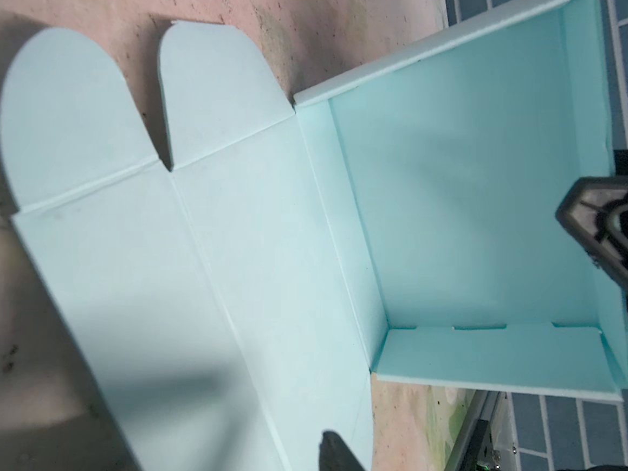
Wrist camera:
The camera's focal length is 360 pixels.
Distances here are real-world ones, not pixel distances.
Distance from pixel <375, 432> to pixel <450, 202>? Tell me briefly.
About 129mm.

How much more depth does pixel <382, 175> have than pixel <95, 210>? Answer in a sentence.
Depth difference is 141mm.

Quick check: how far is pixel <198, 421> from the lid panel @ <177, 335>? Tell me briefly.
23mm

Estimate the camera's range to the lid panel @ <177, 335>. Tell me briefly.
Somewhere near 95mm.

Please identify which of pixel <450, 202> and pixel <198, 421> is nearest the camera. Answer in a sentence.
That's pixel <198, 421>.

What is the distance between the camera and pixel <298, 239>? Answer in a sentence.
Its depth is about 164mm.

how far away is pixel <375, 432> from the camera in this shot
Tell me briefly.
Approximately 227mm.

